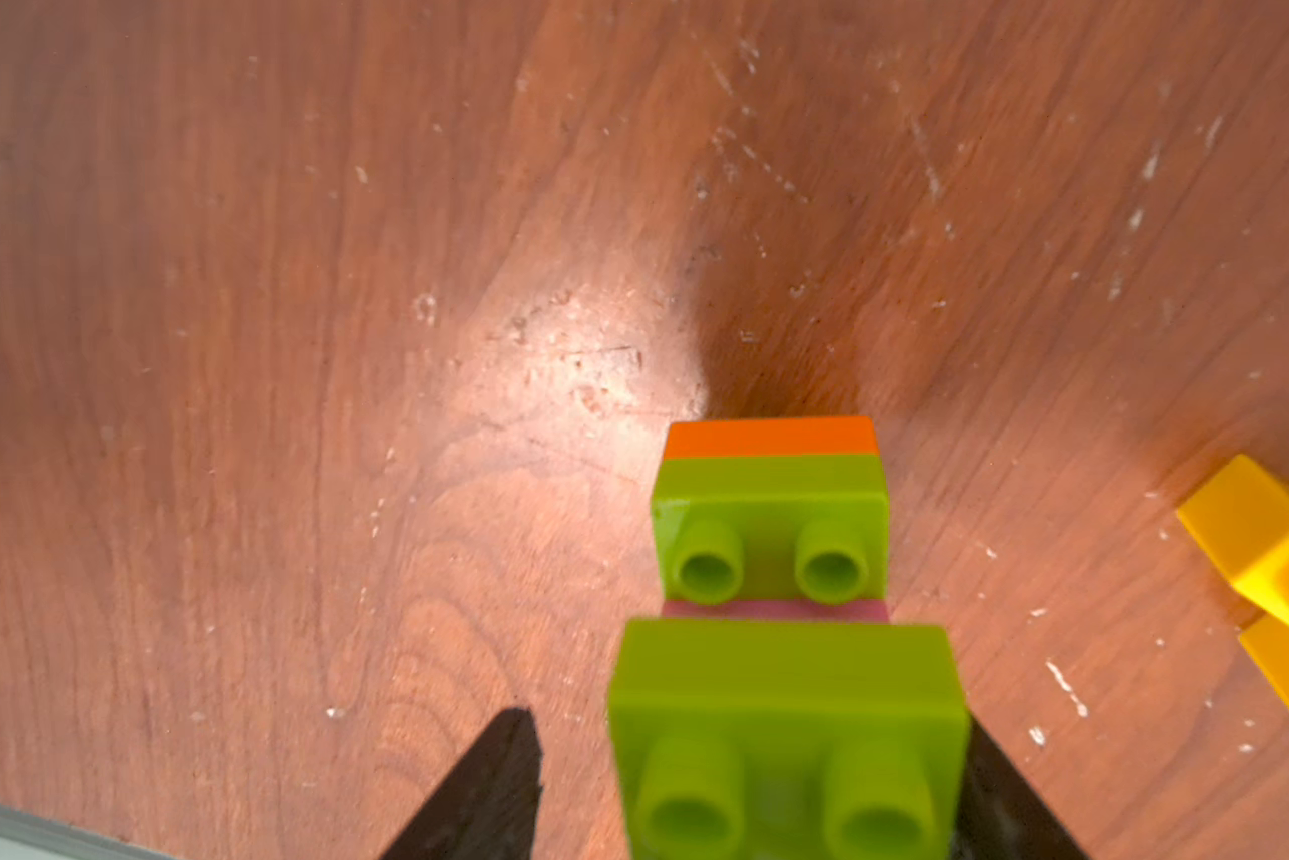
**Let me know whether the green toy block near (766, 524) exceeds 1 centimeter in width.
1) Yes 2) No**
1

**How far is the green toy block near (766, 524) from where the picture was taken?
1) 2 centimeters 2) 4 centimeters 3) 10 centimeters 4) 6 centimeters**
3

**Work out how long the green toy block near (766, 524) is.
1) 1 centimeter 2) 6 centimeters 3) 2 centimeters 4) 3 centimeters**
4

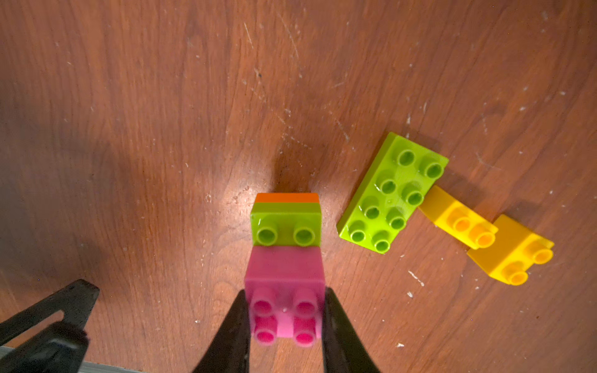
**Let me know whether the pink brick near (284, 280) exceeds 4.3 centimeters in width.
1) No 2) Yes**
1

**How far is the pink brick near (284, 280) from where the picture was taken?
1) 8 centimeters 2) 23 centimeters 3) 13 centimeters 4) 5 centimeters**
1

**Work out how long the long lime green lego brick near (407, 167) is.
1) 3 centimeters 2) 6 centimeters 3) 12 centimeters 4) 2 centimeters**
2

